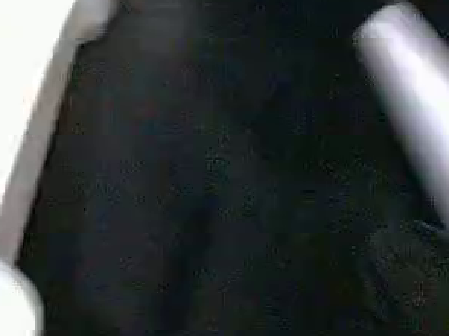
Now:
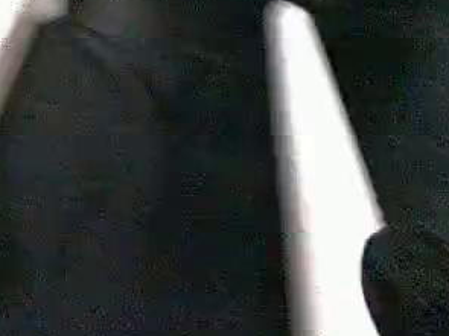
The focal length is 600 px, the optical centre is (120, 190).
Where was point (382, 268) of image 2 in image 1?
on the gripper
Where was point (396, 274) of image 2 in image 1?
on the gripper
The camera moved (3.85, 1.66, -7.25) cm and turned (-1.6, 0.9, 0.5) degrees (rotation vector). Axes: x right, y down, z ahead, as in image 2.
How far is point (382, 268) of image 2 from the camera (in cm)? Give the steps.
Match in image 1: it moves with the camera, so can't triangulate
Depth by eye ~ 8.9 cm
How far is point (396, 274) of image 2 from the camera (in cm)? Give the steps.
Match in image 1: it moves with the camera, so can't triangulate
Depth by eye ~ 8.6 cm
